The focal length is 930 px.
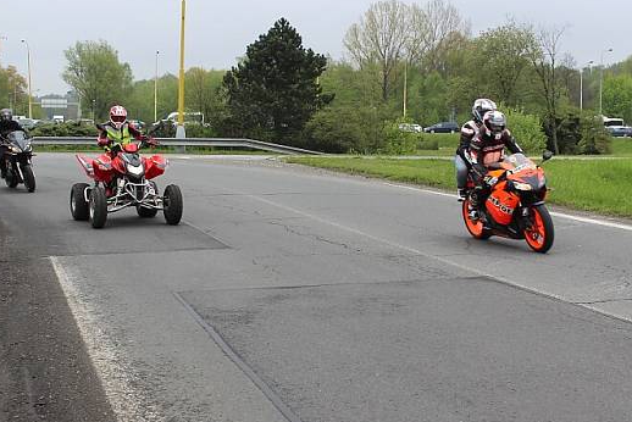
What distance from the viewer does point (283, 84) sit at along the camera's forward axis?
49123 millimetres

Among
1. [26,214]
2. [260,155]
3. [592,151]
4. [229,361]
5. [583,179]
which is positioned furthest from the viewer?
[592,151]

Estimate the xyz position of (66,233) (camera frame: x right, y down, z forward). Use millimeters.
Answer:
(-3344, 301, 12631)

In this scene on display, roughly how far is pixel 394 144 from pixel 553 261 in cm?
3541

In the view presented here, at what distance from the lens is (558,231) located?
42.8 ft

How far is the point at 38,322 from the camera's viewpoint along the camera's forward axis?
7.30 metres

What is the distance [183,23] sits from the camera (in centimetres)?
4088

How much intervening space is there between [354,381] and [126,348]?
5.85 ft

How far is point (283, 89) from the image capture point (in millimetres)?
49032

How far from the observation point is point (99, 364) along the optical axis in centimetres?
612

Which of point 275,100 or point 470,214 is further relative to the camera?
point 275,100

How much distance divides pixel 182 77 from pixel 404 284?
113ft

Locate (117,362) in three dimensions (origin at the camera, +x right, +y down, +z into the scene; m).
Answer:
(-1.30, 1.00, 6.17)

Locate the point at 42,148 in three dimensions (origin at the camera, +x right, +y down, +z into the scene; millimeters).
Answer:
(-11728, -2701, 40354)

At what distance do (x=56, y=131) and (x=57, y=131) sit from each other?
57 mm

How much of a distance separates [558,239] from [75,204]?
23.0 ft

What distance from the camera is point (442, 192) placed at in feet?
64.3

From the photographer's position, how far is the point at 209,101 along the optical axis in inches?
2329

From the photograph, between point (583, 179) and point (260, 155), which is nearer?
point (583, 179)

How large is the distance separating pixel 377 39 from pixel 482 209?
68.3 meters

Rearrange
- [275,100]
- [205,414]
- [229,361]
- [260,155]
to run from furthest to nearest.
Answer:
[275,100], [260,155], [229,361], [205,414]

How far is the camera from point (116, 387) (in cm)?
561

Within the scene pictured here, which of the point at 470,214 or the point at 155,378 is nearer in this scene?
the point at 155,378
